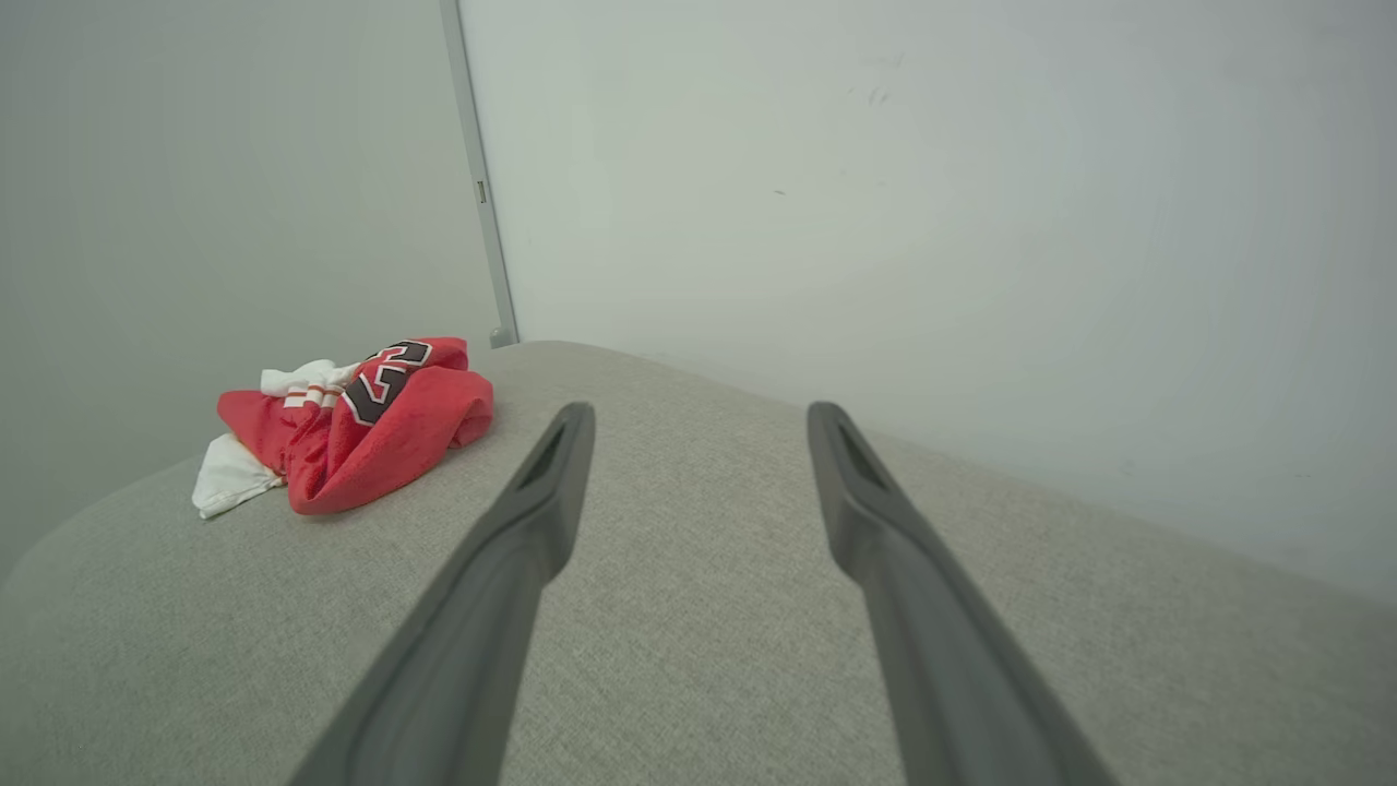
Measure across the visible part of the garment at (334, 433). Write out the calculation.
True span ≈ 20.4 cm
Edges: (205, 462), (493, 399)
Span in the image = √((493 − 205)² + (462 − 399)²) = 295 px
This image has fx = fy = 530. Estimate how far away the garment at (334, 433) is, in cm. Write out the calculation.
Depth = focal length × true span ÷ span in the image = 530 × 20.4 ÷ 295 = 36.7 cm
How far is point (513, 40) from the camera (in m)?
0.79
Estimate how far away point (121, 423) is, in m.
0.66
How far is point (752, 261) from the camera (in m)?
0.66
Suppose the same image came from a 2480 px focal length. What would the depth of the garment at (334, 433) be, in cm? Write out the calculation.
Depth = focal length × true span ÷ span in the image = 2480 × 20.4 ÷ 295 = 171.5 cm
